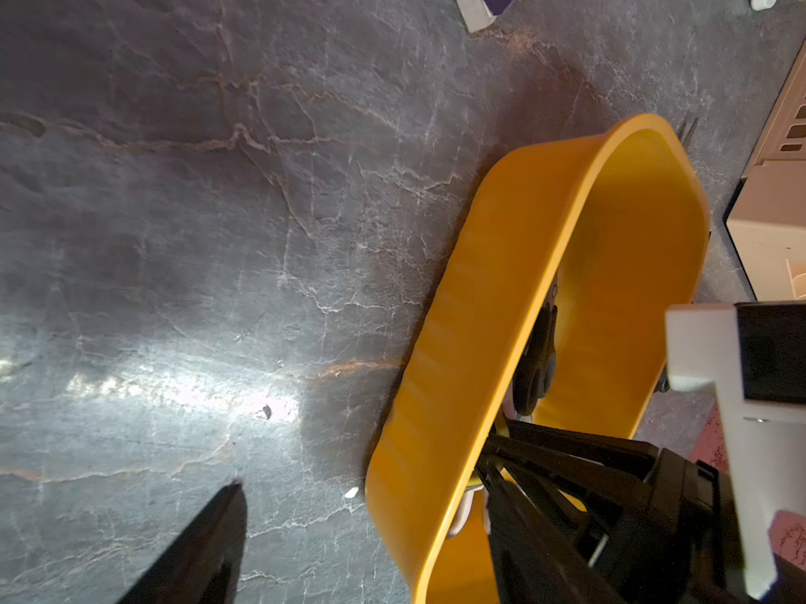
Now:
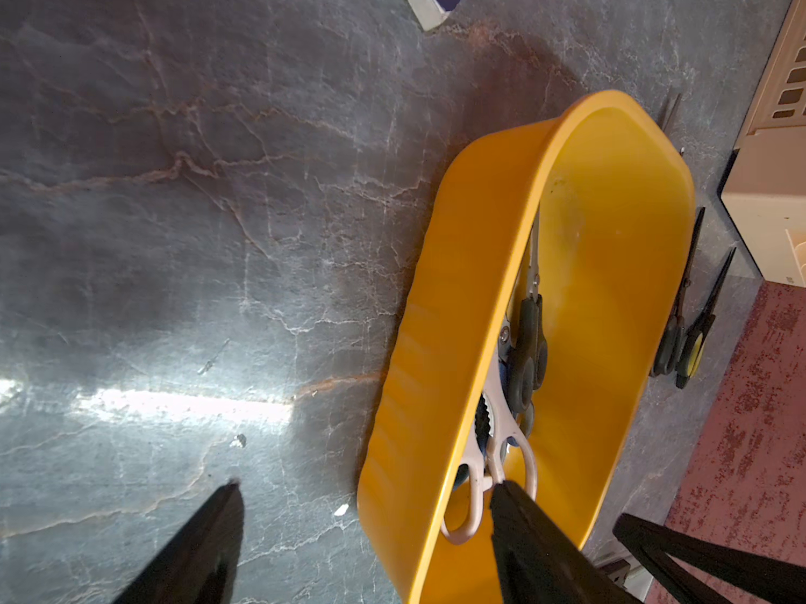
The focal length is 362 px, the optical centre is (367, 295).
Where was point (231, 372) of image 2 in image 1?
[264, 343]
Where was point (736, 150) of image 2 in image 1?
[743, 179]
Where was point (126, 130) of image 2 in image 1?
[192, 98]
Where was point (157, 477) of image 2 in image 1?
[186, 440]
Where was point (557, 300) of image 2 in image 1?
[568, 307]
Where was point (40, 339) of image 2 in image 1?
[94, 291]
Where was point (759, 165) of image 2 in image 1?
[765, 195]
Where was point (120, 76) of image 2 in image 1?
[192, 46]
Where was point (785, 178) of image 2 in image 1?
[790, 209]
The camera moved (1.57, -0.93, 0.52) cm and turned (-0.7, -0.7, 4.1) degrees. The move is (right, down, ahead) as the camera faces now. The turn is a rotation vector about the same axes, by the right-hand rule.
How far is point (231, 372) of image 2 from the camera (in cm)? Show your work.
Same point in image 1: (264, 343)
Lens distortion: small
With the camera's turn undone = (264, 343) rotated by (0.7, 0.7, -4.1) degrees = (272, 345)
Shift in x = 272 - 231 = 41 px
Pixels from centre = 272 - 367 = -95 px
Depth = (focal length × move right - pixels from centre × move ahead) / shift = (362 × 1.57 - (-95) × 0.52) / 41 = (568.34 - (-49.4)) / 41 = 617.74 / 41 = 15.1 cm
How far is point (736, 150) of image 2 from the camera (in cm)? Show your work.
Same point in image 1: (743, 179)
Lens distortion: small, but non-square pixels can throw off triangulation
Depth by eye ≈ 38.8 cm
